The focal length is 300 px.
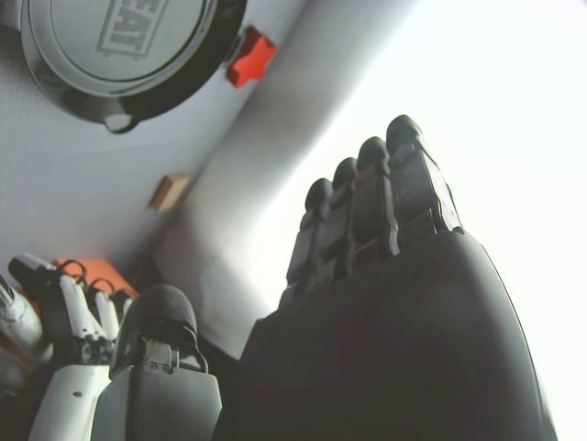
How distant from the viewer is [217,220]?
0.476 m

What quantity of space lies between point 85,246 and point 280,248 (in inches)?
9.79

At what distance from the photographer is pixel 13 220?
24.7 centimetres

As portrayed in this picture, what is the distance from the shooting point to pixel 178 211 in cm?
49.3

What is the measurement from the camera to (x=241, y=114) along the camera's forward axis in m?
0.399

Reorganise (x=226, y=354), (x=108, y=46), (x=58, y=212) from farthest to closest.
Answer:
(x=226, y=354)
(x=58, y=212)
(x=108, y=46)

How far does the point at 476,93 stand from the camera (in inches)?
12.96

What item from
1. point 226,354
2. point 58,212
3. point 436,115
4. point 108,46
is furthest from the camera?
point 226,354

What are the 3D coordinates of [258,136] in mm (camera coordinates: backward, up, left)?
(-411, 134, 76)

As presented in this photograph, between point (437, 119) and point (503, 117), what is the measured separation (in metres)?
0.069

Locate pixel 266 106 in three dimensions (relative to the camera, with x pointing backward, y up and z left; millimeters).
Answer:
(-393, 167, 62)

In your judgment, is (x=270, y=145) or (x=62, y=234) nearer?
(x=62, y=234)

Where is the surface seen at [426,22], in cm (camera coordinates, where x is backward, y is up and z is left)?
(-31.0, 21.9, -11.7)

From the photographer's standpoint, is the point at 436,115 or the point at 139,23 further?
the point at 436,115

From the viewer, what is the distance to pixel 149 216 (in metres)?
0.432

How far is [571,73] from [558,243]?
0.631 ft

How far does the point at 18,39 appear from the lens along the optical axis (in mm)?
139

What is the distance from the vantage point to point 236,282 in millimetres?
509

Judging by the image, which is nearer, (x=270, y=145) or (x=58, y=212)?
(x=58, y=212)

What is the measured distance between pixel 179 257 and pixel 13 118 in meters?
0.370

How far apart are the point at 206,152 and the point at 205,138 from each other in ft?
0.110

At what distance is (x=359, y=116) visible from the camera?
370mm

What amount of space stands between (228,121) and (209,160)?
7.0 cm
